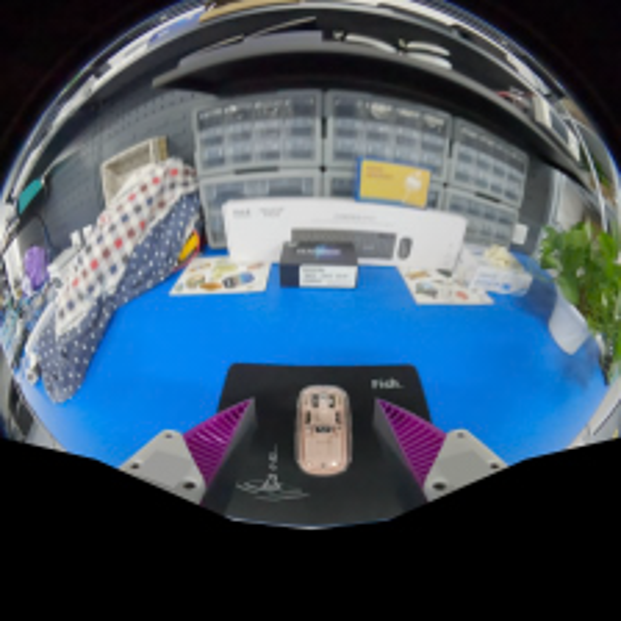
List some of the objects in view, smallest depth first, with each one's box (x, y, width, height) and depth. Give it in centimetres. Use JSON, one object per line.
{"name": "black mouse pad", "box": [205, 363, 225, 164], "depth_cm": 20.0}
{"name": "pink computer mouse", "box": [297, 385, 55, 92], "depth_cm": 25.2}
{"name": "clear plastic drawer cabinet", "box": [324, 91, 128, 89], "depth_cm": 38.6}
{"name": "clear plastic drawer cabinet", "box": [194, 91, 128, 84], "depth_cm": 40.0}
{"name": "illustrated paper card", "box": [358, 158, 72, 50], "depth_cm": 41.1}
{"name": "small black box", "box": [280, 241, 78, 47], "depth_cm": 43.6}
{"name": "illustrated paper card", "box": [399, 269, 94, 36], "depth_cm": 47.4}
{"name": "clear plastic drawer cabinet", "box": [324, 172, 120, 36], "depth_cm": 47.8}
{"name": "white keyboard box", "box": [225, 197, 244, 72], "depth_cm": 48.6}
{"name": "clear plastic drawer cabinet", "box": [200, 169, 122, 78], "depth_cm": 48.9}
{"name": "clear plastic drawer cabinet", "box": [446, 189, 72, 58], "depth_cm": 50.1}
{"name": "illustrated paper card", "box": [172, 258, 97, 39], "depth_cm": 50.2}

